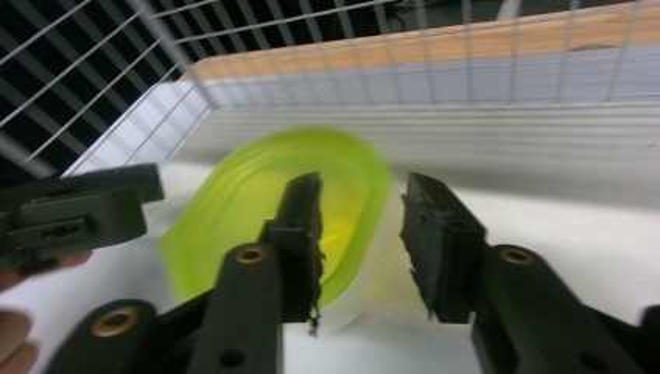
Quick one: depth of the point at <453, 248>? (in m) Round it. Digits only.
0.07

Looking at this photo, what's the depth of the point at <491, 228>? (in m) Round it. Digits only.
0.18

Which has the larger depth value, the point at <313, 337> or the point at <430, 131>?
point at <430, 131>

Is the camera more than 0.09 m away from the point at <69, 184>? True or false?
True

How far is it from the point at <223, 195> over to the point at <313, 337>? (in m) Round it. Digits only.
0.09

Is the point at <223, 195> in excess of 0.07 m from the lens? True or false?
True

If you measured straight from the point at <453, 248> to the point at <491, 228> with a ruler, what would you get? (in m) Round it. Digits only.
0.12

